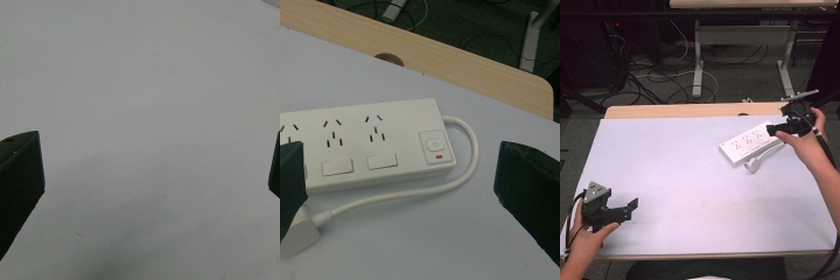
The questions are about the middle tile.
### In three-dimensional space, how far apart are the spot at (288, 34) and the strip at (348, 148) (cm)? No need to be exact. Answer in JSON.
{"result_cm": 21}

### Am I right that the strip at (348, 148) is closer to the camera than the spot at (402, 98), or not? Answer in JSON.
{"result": true}

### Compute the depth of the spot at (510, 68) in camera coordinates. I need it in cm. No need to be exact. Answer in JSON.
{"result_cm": 42}

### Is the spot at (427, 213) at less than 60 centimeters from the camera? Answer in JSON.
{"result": true}

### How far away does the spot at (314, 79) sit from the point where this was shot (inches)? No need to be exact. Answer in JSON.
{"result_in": 12}

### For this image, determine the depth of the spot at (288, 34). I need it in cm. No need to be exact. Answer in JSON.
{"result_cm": 32}

